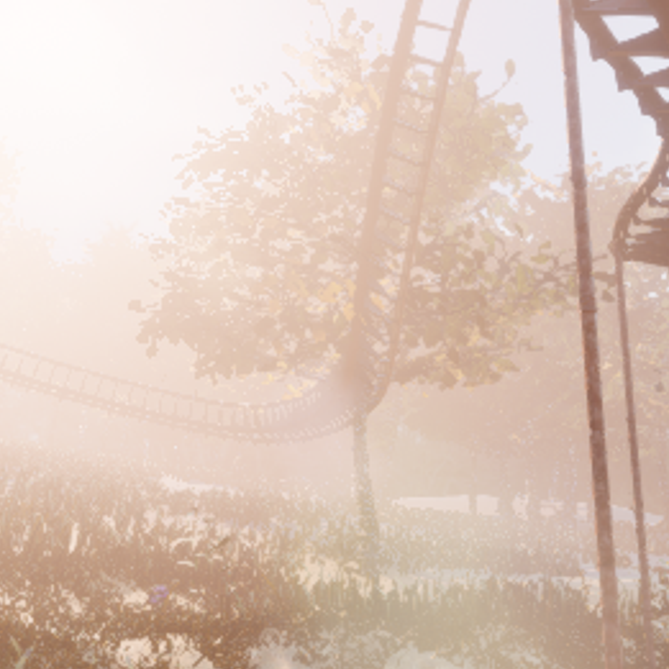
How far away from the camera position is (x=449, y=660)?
51.2 ft

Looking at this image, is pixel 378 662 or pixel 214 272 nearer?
pixel 378 662

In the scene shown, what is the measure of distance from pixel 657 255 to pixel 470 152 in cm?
1293

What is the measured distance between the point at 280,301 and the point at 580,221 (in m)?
20.2

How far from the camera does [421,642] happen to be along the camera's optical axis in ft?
52.3

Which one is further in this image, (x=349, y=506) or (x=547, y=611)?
(x=349, y=506)

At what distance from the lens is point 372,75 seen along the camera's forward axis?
28487 millimetres

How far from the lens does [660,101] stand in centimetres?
1240

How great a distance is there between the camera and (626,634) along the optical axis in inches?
774

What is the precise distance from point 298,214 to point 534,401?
44.8 meters

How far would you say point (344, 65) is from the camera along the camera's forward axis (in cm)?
3378

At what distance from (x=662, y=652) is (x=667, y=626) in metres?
3.73

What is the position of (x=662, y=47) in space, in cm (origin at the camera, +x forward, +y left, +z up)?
(1008, -381, 339)

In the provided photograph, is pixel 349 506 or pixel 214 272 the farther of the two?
pixel 349 506

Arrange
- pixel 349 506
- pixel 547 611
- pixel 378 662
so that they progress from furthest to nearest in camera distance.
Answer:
1. pixel 349 506
2. pixel 547 611
3. pixel 378 662

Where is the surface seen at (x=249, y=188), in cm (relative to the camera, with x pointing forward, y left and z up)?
(3147, 340, 564)

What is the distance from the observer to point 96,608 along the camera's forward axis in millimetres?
16966

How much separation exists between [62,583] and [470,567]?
24704mm

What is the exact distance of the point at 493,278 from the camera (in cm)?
3112

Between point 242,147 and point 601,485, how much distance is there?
2458cm

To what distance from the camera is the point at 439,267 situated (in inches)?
1109

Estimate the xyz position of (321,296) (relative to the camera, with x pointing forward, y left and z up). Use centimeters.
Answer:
(2598, 53, 122)

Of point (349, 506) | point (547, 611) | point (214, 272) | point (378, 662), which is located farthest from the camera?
point (349, 506)
